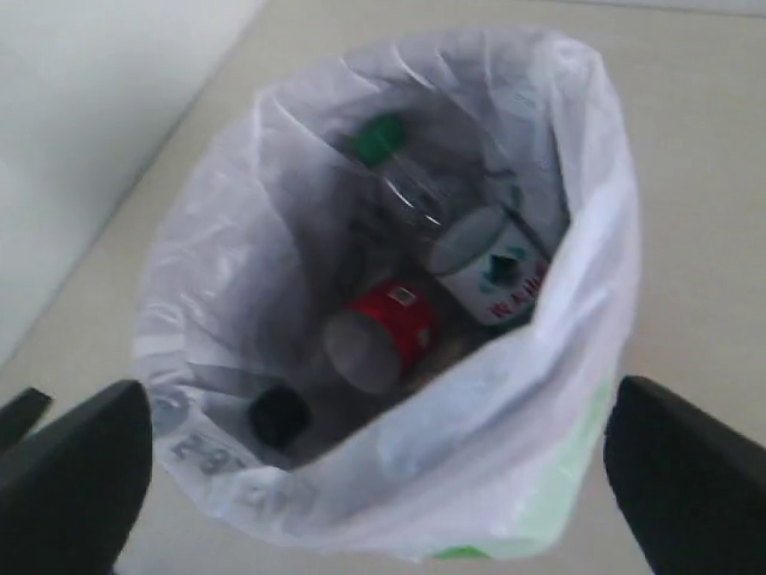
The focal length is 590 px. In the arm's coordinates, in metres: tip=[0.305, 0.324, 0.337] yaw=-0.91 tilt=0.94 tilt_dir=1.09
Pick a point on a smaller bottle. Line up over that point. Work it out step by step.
Smaller bottle: at (484, 256)
Going straight down, the gripper lands at: (533, 482)
Gap right in the picture ≈ -0.041 m
Gap up in the picture ≈ 0.142 m
Picture right, in the arm's axes = (cos(yaw), sin(yaw)) = (cos(-0.91), sin(-0.91)) = (0.614, -0.790)
Picture up, in the arm's axes = (-sin(yaw), cos(yaw)) = (0.790, 0.614)
Move = gap right × picture right + gap up × picture up = -0.041 × (0.614, -0.790) + 0.142 × (0.790, 0.614) = (0.087, 0.120) m
Goal = tip + move = (0.305, 0.324) + (0.087, 0.120) = (0.392, 0.444) m
Length of the move = √(0.087² + 0.120²) = 0.148 m
Already lined up (within 0.02 m)? 0.148 ≥ 0.02, so no
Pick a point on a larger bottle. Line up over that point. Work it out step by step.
Larger bottle: at (414, 194)
Going straight down, the gripper lands at: (533, 482)
Gap right in the picture ≈ -0.077 m
Gap up in the picture ≈ 0.188 m
Picture right, in the arm's axes = (cos(yaw), sin(yaw)) = (cos(-0.91), sin(-0.91)) = (0.614, -0.790)
Picture up, in the arm's axes = (-sin(yaw), cos(yaw)) = (0.790, 0.614)
Move = gap right × picture right + gap up × picture up = -0.077 × (0.614, -0.790) + 0.188 × (0.790, 0.614) = (0.101, 0.176) m
Goal = tip + move = (0.305, 0.324) + (0.101, 0.176) = (0.406, 0.500) m
Length of the move = √(0.101² + 0.176²) = 0.203 m
Already lined up (within 0.02 m)? 0.203 ≥ 0.02, so no
